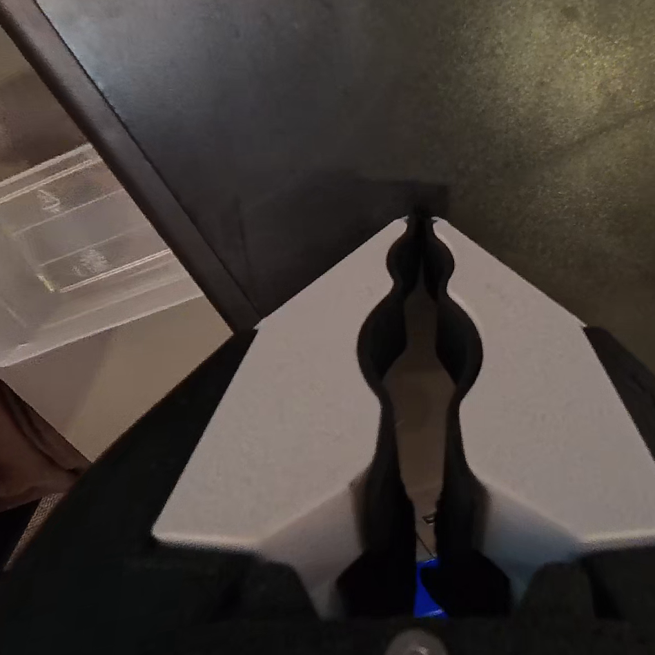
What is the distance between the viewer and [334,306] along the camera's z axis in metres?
0.10

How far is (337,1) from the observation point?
0.401 ft

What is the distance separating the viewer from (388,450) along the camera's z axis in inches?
2.97

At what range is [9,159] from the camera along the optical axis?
15.26 inches

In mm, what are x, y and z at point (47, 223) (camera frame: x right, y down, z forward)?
(-102, -40, 228)

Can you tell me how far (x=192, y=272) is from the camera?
0.548 ft

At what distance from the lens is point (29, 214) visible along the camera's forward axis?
227 millimetres

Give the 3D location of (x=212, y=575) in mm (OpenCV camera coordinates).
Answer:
(-12, 27, 66)

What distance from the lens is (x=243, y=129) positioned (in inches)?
5.56

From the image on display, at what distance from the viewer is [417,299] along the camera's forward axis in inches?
6.34

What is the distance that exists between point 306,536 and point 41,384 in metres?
0.47

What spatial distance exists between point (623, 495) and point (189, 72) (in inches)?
5.03

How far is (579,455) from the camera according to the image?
0.231 ft

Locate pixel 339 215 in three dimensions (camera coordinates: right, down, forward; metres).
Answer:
(0.004, -0.031, 0.150)
